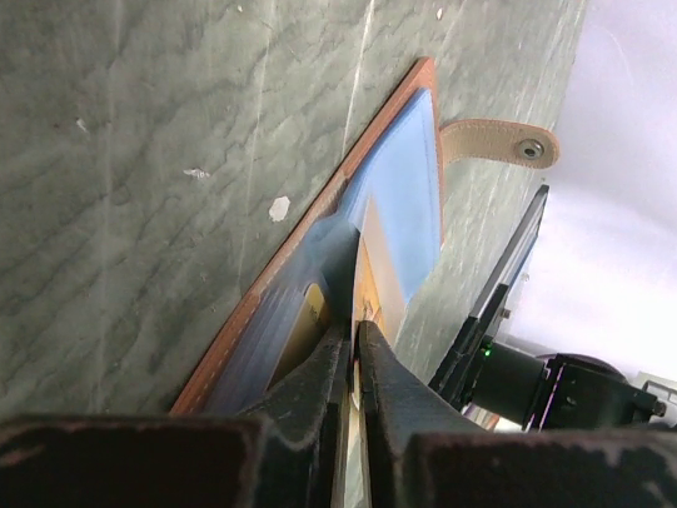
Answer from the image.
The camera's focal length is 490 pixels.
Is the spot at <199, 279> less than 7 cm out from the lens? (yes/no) No
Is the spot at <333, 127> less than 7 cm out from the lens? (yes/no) No
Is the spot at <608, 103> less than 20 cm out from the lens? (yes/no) No
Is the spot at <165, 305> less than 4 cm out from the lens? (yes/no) No
